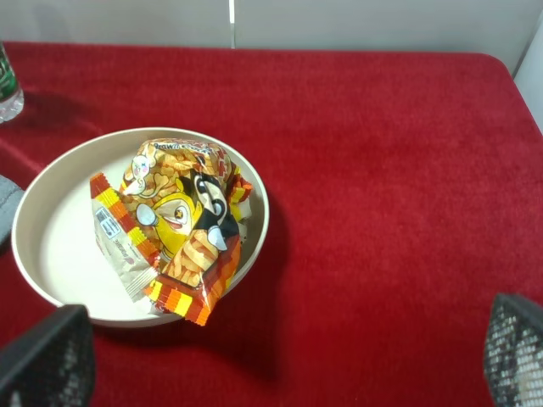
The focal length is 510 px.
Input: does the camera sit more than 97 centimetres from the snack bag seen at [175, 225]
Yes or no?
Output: no
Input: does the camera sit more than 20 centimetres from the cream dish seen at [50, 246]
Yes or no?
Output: yes
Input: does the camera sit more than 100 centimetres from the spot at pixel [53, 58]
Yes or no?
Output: no
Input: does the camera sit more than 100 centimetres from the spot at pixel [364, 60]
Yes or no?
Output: no
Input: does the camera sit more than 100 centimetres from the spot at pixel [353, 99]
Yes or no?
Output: no
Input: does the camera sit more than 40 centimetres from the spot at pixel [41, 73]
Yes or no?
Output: yes
